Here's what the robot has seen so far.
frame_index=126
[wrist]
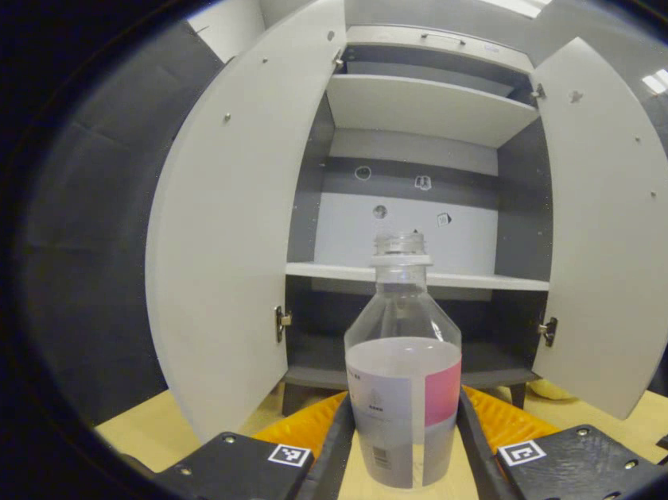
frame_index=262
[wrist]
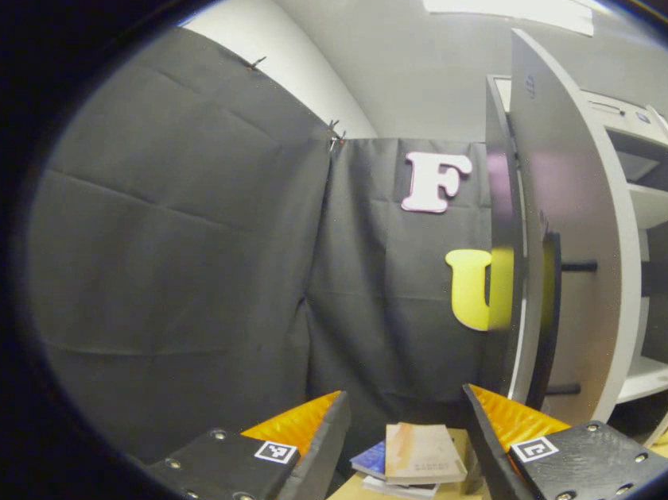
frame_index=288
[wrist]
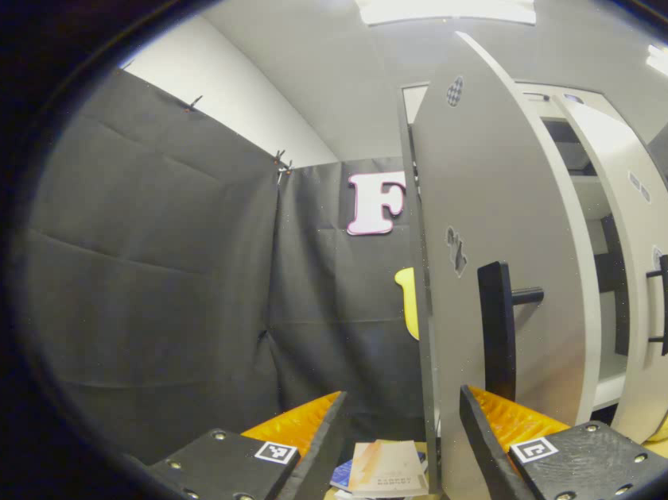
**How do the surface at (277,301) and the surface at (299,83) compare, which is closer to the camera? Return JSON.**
{"value": "surface at (277,301)"}

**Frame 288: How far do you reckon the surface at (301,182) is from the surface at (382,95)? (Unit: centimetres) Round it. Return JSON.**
{"value_cm": 156}

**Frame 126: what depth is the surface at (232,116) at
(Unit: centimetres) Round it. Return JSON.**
{"value_cm": 20}

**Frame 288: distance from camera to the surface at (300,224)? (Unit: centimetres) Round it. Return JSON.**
{"value_cm": 115}

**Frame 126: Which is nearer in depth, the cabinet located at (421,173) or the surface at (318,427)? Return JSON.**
{"value": "surface at (318,427)"}

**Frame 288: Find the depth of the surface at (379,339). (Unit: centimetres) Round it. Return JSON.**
{"value_cm": 84}

